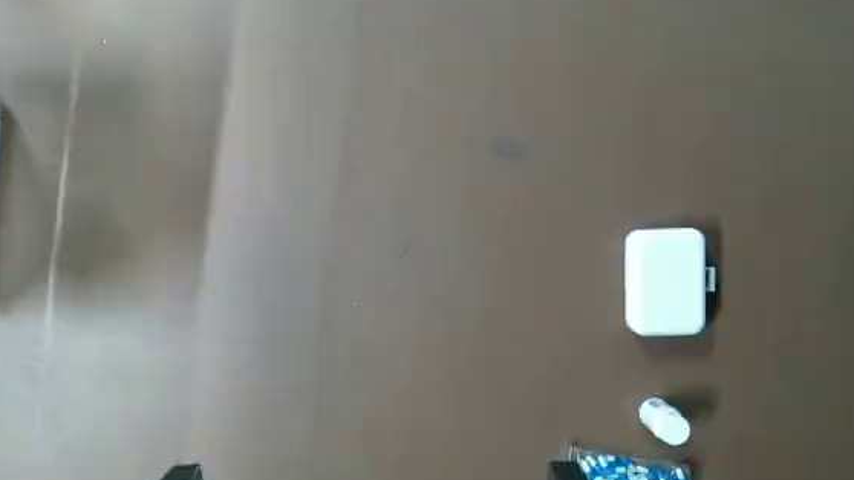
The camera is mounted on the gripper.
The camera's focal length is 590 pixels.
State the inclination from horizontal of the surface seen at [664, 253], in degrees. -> Approximately 3°
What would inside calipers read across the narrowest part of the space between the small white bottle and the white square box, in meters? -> Approximately 0.07 metres
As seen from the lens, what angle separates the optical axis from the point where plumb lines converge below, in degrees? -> Approximately 1°
